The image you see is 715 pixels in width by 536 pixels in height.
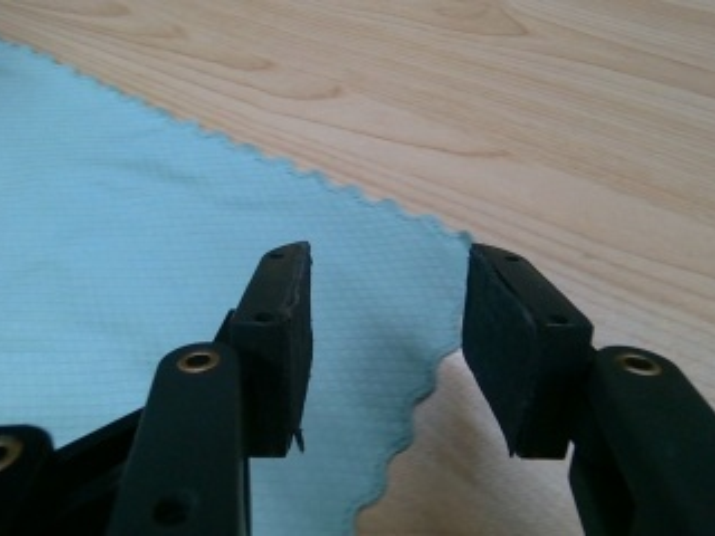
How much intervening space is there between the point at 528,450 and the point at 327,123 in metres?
0.13

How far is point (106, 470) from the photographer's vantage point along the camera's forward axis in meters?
0.06

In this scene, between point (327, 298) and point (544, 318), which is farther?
point (327, 298)

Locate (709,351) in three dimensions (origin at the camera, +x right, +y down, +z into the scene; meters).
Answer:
(0.088, 0.021, 0.122)

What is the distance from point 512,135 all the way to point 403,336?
81 millimetres

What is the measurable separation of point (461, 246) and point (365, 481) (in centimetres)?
6.9

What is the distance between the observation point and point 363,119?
0.563ft

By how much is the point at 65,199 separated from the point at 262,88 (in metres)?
0.08

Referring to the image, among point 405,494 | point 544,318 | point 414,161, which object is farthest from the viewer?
point 414,161

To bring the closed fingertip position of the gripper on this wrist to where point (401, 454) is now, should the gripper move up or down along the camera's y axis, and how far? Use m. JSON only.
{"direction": "down", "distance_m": 0.038}

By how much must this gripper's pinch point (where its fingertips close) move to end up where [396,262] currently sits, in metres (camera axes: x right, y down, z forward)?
(0.004, -0.008, 0.029)

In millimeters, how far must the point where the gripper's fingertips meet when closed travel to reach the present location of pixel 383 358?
22

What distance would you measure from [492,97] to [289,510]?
146mm

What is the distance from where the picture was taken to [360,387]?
123 millimetres

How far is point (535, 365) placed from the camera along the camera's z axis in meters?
0.07

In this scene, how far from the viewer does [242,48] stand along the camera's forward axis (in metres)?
0.20

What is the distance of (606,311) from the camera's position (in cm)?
12.9

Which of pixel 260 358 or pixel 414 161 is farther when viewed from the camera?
pixel 414 161

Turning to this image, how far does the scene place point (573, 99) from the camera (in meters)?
0.17

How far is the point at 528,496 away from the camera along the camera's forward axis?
0.11 meters

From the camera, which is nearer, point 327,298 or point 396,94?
point 327,298

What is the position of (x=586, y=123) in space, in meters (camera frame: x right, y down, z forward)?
(0.077, -0.048, 0.163)

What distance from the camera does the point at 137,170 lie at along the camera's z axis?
0.17 metres

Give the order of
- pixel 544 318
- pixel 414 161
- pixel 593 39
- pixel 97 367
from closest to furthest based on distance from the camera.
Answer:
pixel 544 318
pixel 97 367
pixel 414 161
pixel 593 39

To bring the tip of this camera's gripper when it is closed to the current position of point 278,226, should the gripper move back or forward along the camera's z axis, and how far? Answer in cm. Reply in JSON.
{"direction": "forward", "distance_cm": 3.8}

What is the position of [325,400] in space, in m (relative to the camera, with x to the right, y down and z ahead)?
(-0.008, 0.034, 0.122)

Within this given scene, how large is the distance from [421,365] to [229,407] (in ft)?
0.24
